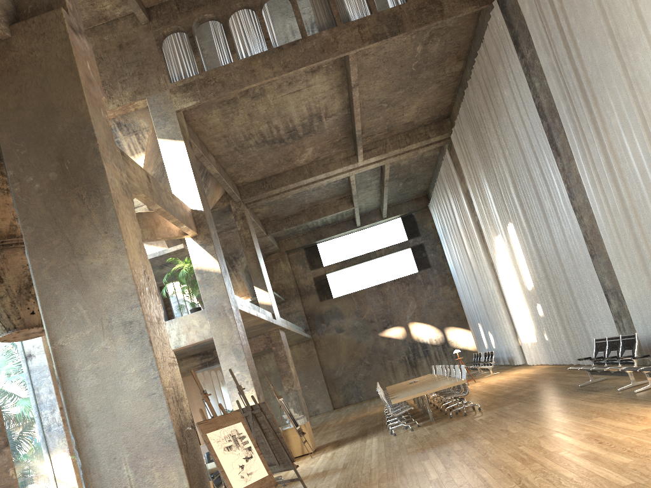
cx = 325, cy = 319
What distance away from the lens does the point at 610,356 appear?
33.7 feet

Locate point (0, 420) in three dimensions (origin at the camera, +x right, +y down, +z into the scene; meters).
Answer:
(-3.15, 0.99, 5.43)

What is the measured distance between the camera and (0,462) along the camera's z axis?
534cm

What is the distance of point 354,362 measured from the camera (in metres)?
29.3

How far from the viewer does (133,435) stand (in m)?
5.87

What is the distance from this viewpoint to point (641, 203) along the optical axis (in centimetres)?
935

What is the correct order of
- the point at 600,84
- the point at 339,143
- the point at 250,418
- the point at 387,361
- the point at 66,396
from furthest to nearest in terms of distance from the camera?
the point at 387,361 → the point at 339,143 → the point at 600,84 → the point at 250,418 → the point at 66,396

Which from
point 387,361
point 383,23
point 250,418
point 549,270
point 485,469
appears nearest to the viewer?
point 485,469

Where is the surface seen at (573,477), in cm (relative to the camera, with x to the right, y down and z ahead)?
(238, 151, 535)

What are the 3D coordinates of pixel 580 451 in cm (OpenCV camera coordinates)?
(284, 147, 622)

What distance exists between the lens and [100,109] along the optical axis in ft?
21.6

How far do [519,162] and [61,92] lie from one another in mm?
11408

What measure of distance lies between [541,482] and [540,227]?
10207mm

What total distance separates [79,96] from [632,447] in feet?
23.1

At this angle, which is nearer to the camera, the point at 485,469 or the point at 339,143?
the point at 485,469

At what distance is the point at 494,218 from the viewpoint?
1793cm

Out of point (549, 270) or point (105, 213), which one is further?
point (549, 270)

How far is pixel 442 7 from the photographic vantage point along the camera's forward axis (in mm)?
13042

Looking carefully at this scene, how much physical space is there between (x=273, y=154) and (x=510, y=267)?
28.4ft

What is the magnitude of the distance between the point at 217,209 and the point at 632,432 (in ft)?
56.3

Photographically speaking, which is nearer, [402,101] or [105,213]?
[105,213]

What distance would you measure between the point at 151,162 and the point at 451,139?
1085cm

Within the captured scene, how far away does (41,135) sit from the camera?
246 inches
